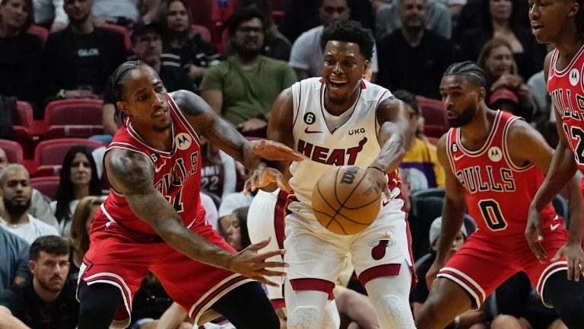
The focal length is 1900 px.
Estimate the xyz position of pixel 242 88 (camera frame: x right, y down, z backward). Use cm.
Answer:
(-52, -81, -2028)

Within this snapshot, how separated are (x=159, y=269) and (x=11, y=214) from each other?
5.44m

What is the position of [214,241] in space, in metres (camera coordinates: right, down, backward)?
(-0.48, 0.47, -11.63)

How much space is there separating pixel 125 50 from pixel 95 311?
10.7 metres

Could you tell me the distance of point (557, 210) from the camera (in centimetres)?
1647

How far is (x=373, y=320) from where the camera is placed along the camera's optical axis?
14991 mm

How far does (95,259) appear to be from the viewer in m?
11.3

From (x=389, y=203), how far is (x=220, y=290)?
1.21 metres

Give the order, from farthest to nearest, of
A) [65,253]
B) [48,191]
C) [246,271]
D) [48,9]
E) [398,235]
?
1. [48,9]
2. [48,191]
3. [65,253]
4. [398,235]
5. [246,271]

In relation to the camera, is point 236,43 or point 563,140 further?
point 236,43

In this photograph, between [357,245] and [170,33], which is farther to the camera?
[170,33]

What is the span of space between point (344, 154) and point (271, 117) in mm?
557

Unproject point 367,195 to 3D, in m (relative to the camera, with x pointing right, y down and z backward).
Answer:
(0.41, 0.17, -10.25)

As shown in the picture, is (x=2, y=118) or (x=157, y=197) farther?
(x=2, y=118)

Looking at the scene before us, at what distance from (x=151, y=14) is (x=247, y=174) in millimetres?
4697

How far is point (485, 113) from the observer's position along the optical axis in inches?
511

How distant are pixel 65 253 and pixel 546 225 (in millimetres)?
4018

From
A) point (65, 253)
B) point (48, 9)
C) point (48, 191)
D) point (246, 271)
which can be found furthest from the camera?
point (48, 9)

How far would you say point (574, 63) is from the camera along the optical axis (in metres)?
10.8

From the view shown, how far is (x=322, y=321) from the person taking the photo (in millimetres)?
12554

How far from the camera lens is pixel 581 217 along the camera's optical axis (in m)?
11.8

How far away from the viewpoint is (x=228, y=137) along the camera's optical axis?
454 inches

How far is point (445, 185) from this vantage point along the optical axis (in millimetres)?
13592
